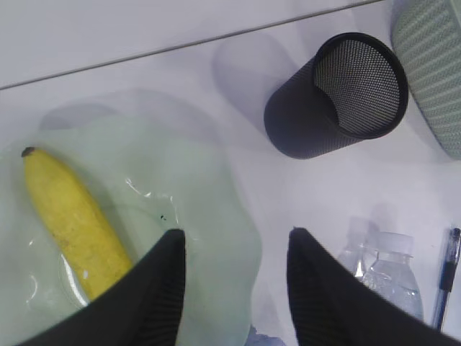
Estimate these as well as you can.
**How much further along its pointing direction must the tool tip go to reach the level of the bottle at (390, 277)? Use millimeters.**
198 millimeters.

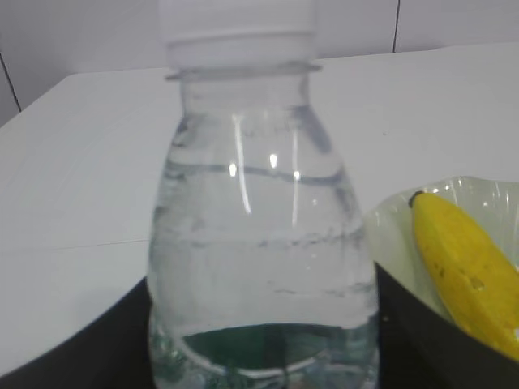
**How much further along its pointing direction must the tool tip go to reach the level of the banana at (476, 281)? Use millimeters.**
68 millimeters.

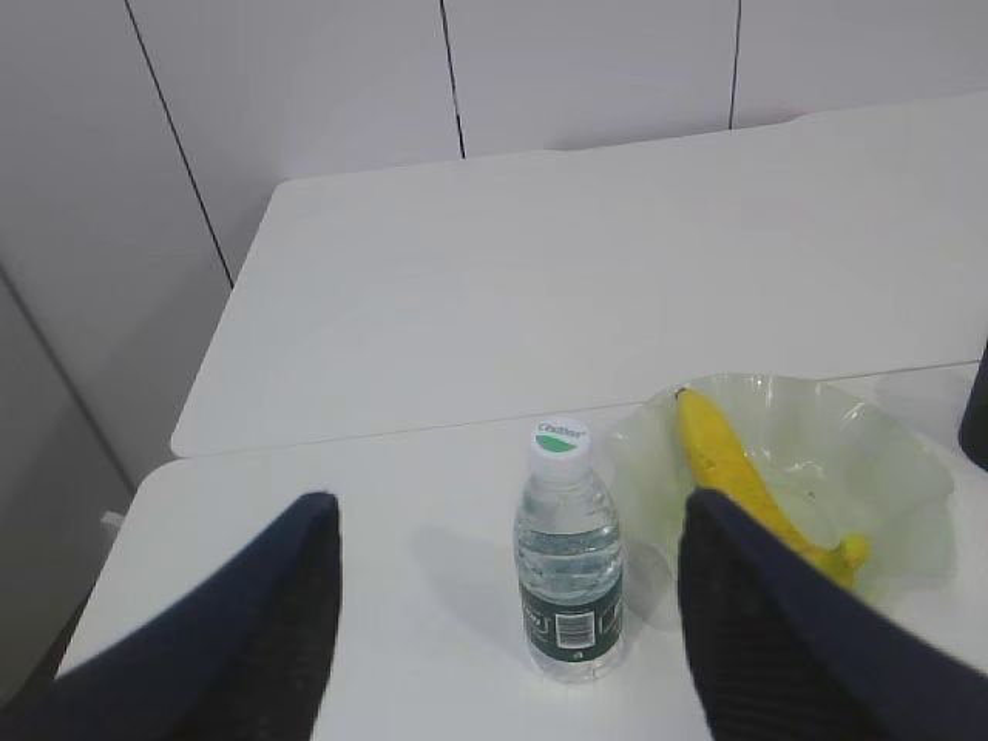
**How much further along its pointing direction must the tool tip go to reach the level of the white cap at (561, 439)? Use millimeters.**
219 millimeters.

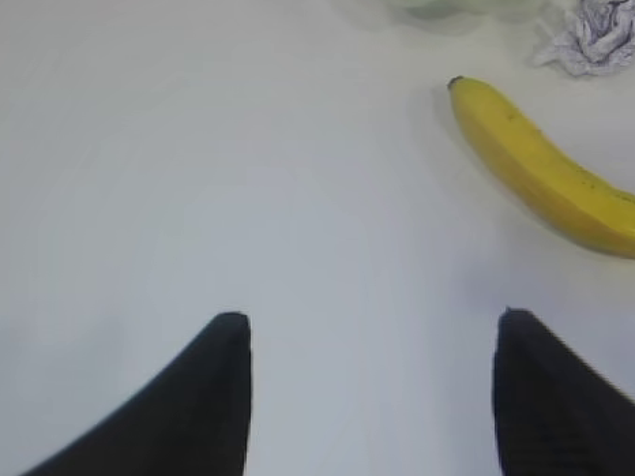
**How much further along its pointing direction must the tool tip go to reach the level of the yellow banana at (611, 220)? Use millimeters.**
268 millimeters.

